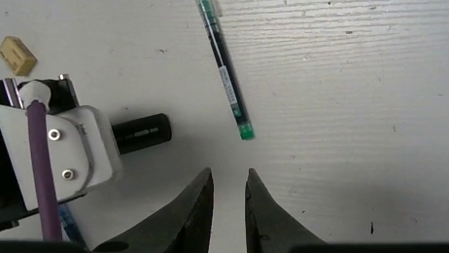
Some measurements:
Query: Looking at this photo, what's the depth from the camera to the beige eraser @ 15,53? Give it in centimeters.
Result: 36 cm
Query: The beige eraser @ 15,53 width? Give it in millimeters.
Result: 25 mm
